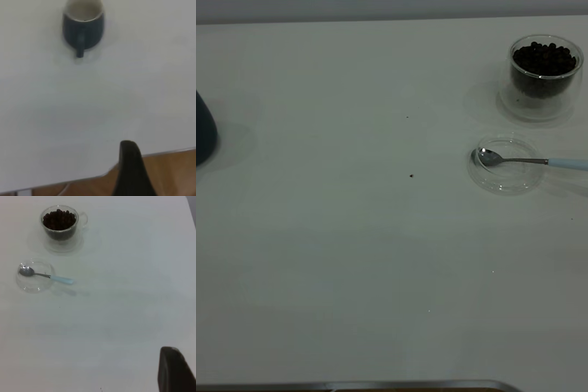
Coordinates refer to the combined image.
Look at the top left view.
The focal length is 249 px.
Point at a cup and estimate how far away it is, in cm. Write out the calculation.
Pixel: (83, 24)
Endpoints: (62, 29), (103, 29)
Size in pixels = 103 - 62 = 41 px
Physical size ≈ 8.9 cm
Distance from the camera = focal length × physical size / size in pixels = 249 × 8.9 / 41 = 54.1 cm
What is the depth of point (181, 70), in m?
0.549
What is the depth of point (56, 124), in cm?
49.4
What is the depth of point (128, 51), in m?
0.568
